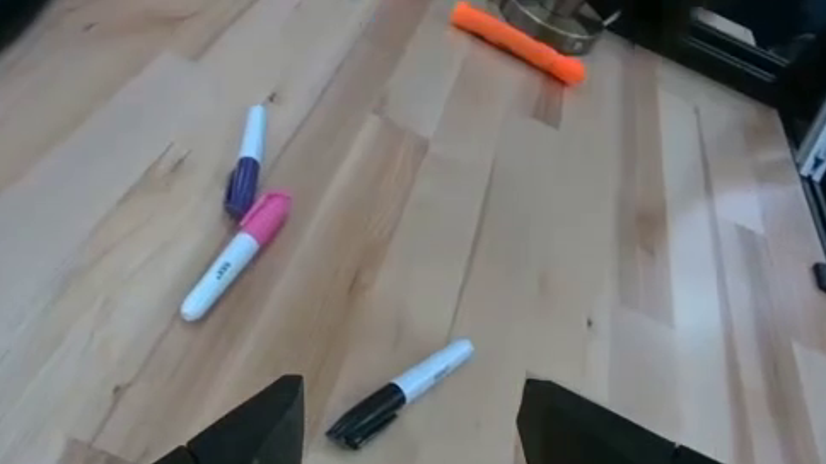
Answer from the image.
1. Toward the black-capped white marker at [371, 415]: must the purple-capped marker at [246, 174] shift left or right in the frame?
Right
2. Does the purple-capped marker at [246, 174] need to move down or up in the image so that it reaches the black-capped white marker at [371, 415]?
Down
3. Is the pink-capped marker at [265, 219] positioned to the left of the end effector?
Yep
4. The black-capped white marker at [371, 415] is the goal: which vertical direction on screen gets the pink-capped marker at [265, 219] there?
Down
